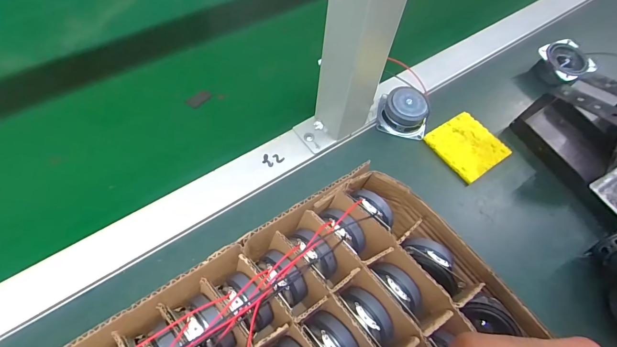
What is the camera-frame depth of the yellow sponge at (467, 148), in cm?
34.3
